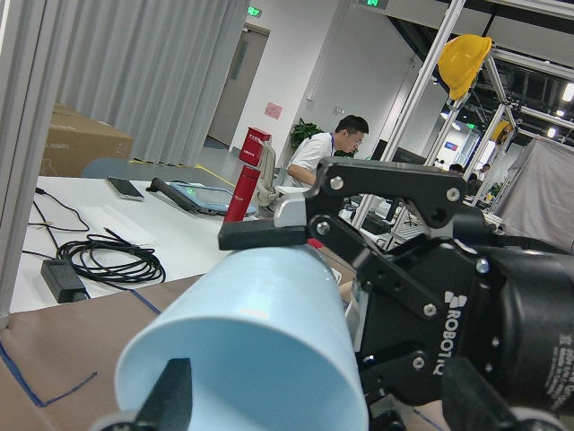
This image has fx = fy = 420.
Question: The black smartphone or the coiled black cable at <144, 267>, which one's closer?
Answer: coiled black cable

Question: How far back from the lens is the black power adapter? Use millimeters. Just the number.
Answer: 767

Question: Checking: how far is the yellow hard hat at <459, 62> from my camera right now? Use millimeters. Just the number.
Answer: 1749

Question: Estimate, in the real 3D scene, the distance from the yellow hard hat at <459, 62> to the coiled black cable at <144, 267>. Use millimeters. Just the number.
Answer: 1523

